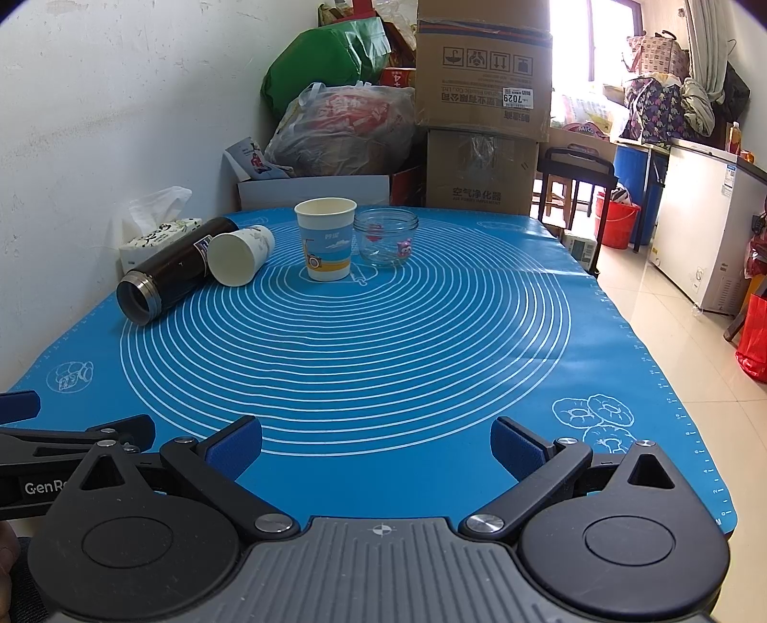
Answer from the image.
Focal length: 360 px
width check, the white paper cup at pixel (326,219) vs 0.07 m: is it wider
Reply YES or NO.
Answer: NO.
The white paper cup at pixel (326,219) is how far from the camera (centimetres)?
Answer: 36.0 cm.
